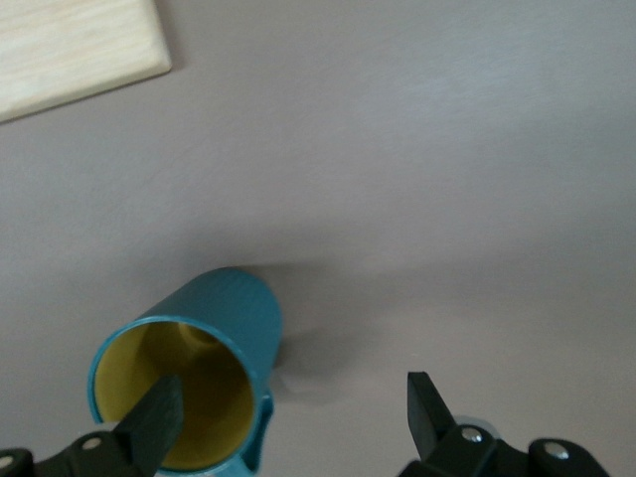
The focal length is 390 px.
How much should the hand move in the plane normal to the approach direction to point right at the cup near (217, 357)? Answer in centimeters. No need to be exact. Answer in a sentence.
In gripper coordinates, pointing the fingers straight at the cup near (217, 357) calls for a shift of 6 cm to the left and 3 cm down.
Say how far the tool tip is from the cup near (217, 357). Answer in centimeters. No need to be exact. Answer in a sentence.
I estimate 11 cm.
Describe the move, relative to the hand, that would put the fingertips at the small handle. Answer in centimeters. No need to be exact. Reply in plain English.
3 cm to the left, 6 cm down and 3 cm forward, relative to the hand.
